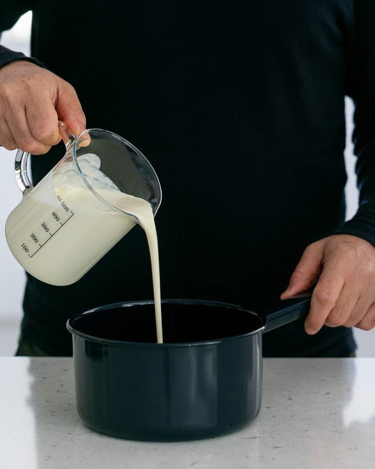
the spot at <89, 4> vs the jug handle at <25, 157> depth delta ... 8.0 in
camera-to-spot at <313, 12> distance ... 45.3 in
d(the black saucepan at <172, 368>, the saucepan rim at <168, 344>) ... 0.8 in
